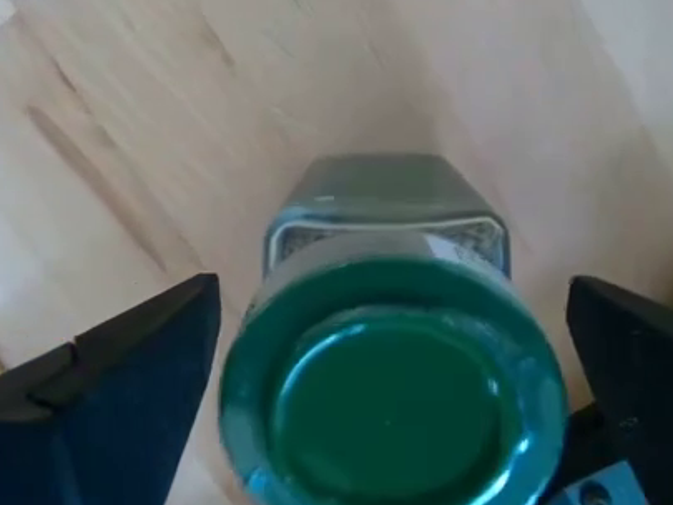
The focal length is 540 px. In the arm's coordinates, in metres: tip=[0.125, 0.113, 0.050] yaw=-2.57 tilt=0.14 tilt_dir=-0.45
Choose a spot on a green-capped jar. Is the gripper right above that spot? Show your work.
Green-capped jar: pixel (391, 386)
Spot straight below the gripper: (401, 298)
Error right in the picture ≈ -0.003 m
Error up in the picture ≈ 0.005 m (as if seen from straight overhead; perspective puts the point's pixel below the landing spot)
Picture right, in the arm's axes = (cos(yaw), sin(yaw)) = (cos(-2.57), sin(-2.57)) = (-0.841, -0.541)
Picture up, in the arm's axes = (-sin(yaw), cos(yaw)) = (0.541, -0.841)
Move = error right × picture right + error up × picture up = -0.003 × (-0.841, -0.541) + 0.005 × (0.541, -0.841) = (0.005, -0.003) m
Goal = tip + move = (0.125, 0.113) + (0.005, -0.003) = (0.130, 0.110) m
Length of the move = √(0.005² + (-0.003)²) = 0.006 m
Lined up (within 0.02 m)? 0.006 < 0.02, so yes
